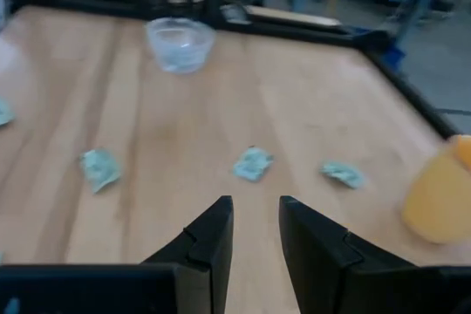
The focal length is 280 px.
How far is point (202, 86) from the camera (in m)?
0.447
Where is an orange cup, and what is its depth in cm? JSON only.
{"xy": [455, 199], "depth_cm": 26.5}
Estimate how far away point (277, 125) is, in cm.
41.5
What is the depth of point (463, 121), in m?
2.365
